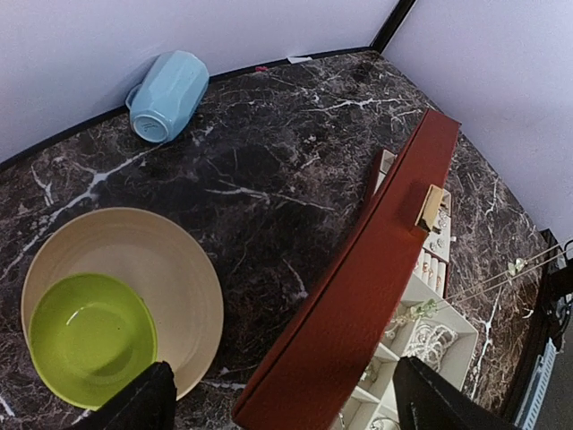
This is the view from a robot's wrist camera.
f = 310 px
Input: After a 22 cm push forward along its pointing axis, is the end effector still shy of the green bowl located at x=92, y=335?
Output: Nope
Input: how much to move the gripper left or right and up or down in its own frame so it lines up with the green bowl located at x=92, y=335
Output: To center the green bowl located at x=92, y=335 on the tool axis, the gripper moves 172 mm to the left and 105 mm down.
